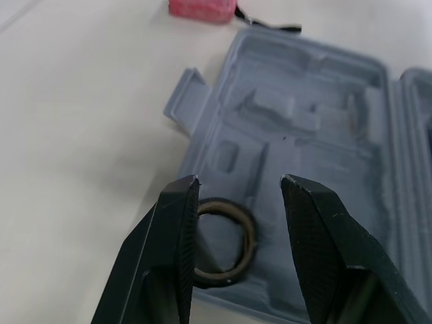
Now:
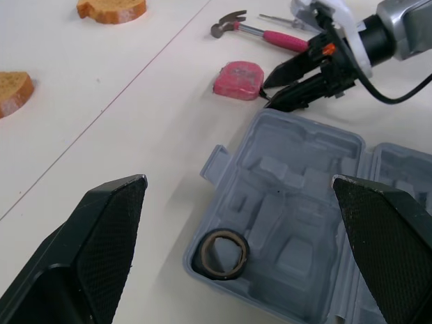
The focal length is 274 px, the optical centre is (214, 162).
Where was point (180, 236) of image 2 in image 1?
[138, 219]
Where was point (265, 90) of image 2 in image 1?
[242, 8]
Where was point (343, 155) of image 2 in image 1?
[363, 85]
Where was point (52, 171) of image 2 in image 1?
out of view
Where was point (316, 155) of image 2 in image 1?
[325, 88]
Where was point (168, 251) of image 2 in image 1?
[117, 246]
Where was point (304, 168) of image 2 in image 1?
[313, 106]
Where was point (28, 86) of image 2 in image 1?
out of view
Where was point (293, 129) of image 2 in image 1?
[290, 54]
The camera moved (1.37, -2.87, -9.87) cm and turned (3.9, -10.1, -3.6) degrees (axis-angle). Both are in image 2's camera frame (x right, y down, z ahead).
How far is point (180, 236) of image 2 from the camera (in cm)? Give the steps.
Same point in image 1: (138, 219)
Lens distortion: small
With the camera's turn undone = (138, 219) rotated by (-3.9, 10.1, 3.6) degrees = (183, 233)
Disparity in x = 183 - 180 = 3 px, too small to triangulate
Depth by eye: about 24.7 cm
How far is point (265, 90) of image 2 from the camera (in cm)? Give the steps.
Same point in image 1: (242, 8)
Lens distortion: small
With the camera's turn undone = (242, 8) rotated by (-3.9, 10.1, 3.6) degrees = (300, 30)
Disparity in y = 30 - 90 = -60 px
Pixels from centre = 30 - 162 = -132 px
Depth = (focal length * move down - pixels from centre * move ahead) / disparity = (274 * (-2.87) - (-132) * (-9.87)) / (-60) = (-786.38 - 1302.84) / (-60) = -2089.22 / (-60) = 34.8 cm
